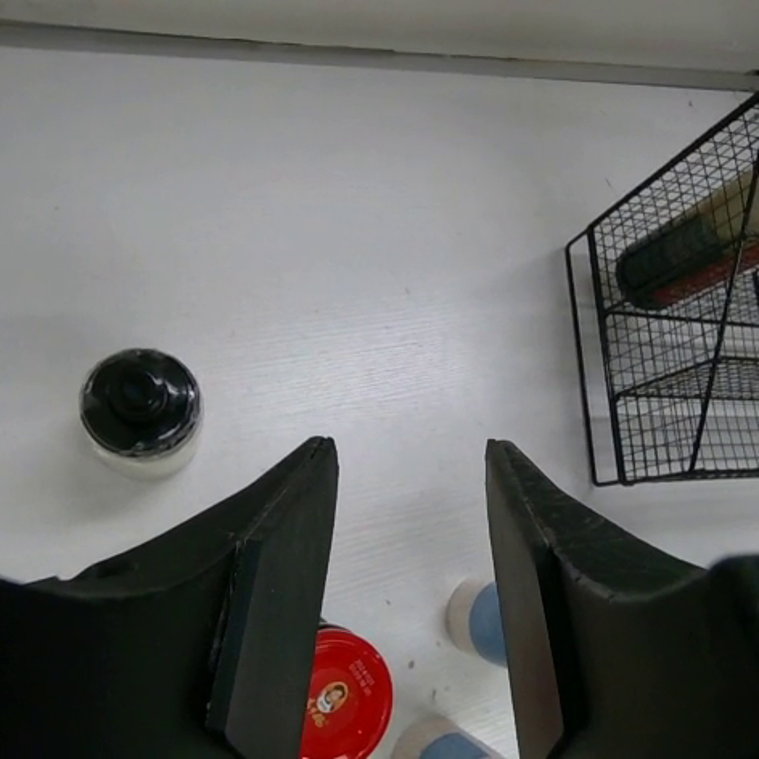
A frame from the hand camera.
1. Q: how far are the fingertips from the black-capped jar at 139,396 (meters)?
It measures 0.212 meters.
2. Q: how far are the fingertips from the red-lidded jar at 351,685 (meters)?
It measures 0.203 meters.
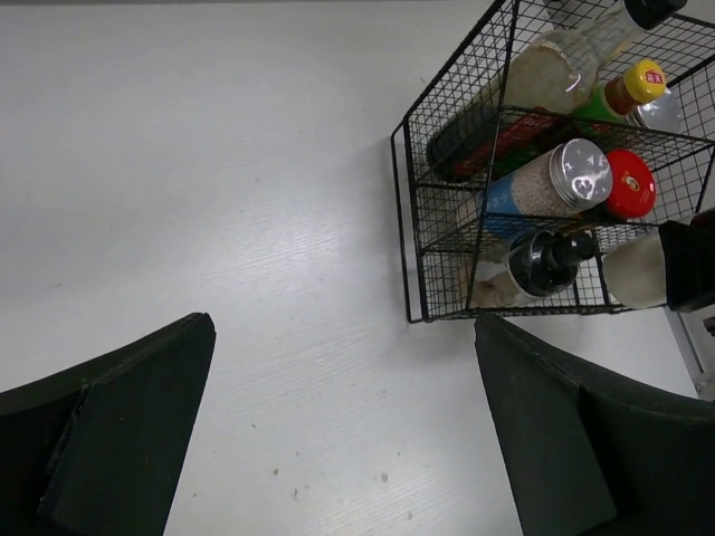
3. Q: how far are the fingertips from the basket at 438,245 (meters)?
It measures 0.348 meters.
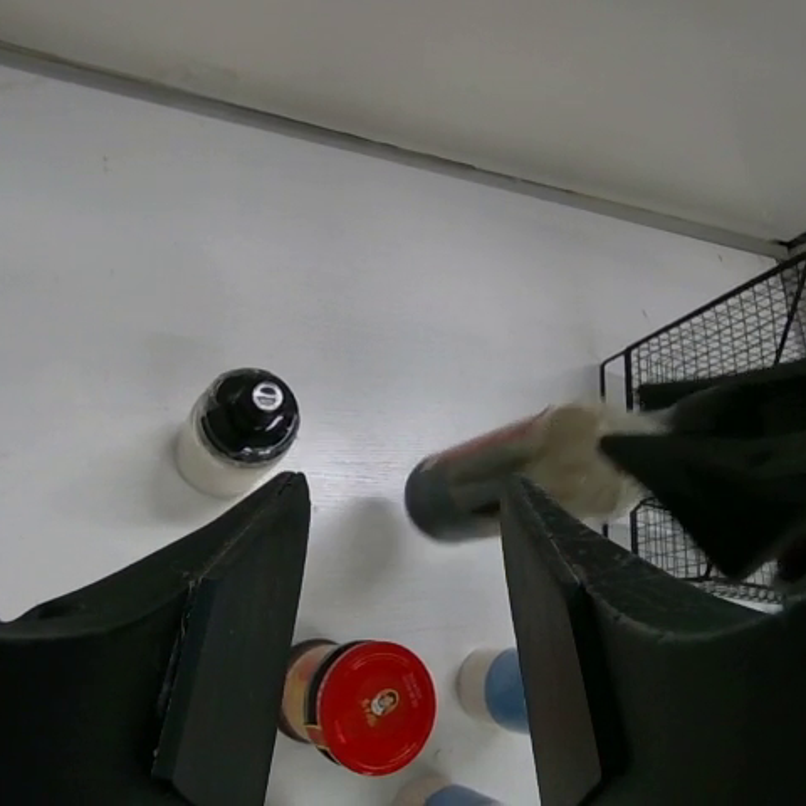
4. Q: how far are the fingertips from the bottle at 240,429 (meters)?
It measures 0.244 meters.
